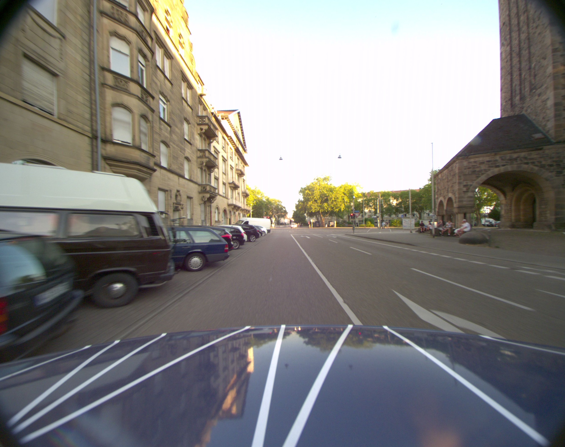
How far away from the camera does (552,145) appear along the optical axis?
14.5m

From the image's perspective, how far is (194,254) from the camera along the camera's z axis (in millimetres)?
6327

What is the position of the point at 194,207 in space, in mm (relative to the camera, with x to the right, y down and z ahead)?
(-8891, -1856, 19760)

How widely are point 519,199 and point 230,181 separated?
113 feet

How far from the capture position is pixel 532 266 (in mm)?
7023

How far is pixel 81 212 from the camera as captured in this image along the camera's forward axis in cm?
343

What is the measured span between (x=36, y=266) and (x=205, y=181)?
884 inches

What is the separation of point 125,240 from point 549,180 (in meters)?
25.1

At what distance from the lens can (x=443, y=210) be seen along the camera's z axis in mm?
21957

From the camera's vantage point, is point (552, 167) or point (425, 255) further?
point (552, 167)

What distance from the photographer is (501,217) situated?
808 inches

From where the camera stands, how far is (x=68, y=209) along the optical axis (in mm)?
3353

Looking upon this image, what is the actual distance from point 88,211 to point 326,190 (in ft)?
244

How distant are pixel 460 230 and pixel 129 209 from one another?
21.0m

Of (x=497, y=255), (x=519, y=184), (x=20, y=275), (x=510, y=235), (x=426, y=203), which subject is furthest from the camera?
(x=426, y=203)

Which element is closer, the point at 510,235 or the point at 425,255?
the point at 425,255

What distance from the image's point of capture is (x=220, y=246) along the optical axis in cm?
724

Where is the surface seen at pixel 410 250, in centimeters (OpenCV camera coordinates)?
(721, 142, 1123)

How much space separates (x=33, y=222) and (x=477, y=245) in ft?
57.8

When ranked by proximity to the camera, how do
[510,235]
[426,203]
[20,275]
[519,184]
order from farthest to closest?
[426,203], [519,184], [510,235], [20,275]

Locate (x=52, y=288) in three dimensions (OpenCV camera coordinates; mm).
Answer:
(-2714, 734, 2333)

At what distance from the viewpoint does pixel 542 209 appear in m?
15.5

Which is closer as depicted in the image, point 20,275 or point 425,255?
point 20,275
